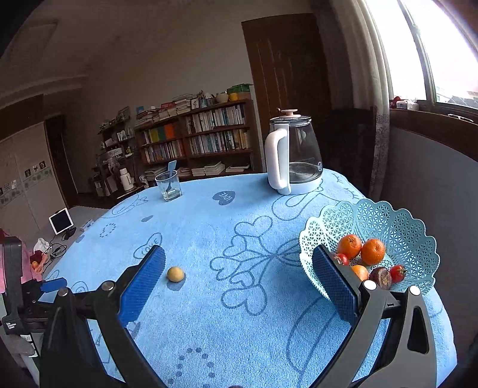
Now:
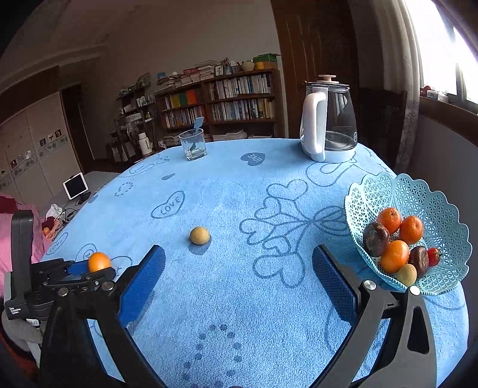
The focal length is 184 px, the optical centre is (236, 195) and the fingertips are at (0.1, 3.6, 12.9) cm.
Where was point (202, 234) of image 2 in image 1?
[178, 273]
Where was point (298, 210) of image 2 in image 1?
[262, 246]
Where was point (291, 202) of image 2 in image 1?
[256, 239]
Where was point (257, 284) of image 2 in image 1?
[225, 314]
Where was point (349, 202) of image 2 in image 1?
[306, 236]
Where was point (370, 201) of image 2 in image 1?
[331, 230]
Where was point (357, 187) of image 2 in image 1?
[315, 220]
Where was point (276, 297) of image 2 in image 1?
[242, 324]
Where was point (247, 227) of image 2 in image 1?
[216, 265]
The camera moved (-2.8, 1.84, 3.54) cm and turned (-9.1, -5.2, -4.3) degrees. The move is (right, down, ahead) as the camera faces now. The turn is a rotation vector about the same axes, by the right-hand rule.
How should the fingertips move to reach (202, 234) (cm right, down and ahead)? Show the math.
In image 1: (178, 273)
Lens distortion: too large to triangulate
Depth by eye ≈ 23.7 cm
Right of the camera ≈ -4.5 cm
Down from the camera ≈ 5.2 cm
From the fingertips = (right, down, depth) − fingertips = (-4.5, 5.2, 23.7) − (0.1, 3.6, 12.9) = (-4.6, 1.6, 10.8) cm
Between the fingers? no
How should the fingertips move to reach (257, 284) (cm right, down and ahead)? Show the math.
In image 1: (225, 314)
Lens distortion: too large to triangulate
Depth by eye ≈ 18.2 cm
Right of the camera ≈ 2.2 cm
Down from the camera ≈ 9.7 cm
From the fingertips = (right, down, depth) − fingertips = (2.2, 9.7, 18.2) − (0.1, 3.6, 12.9) = (2.1, 6.1, 5.3) cm
Between the fingers? no
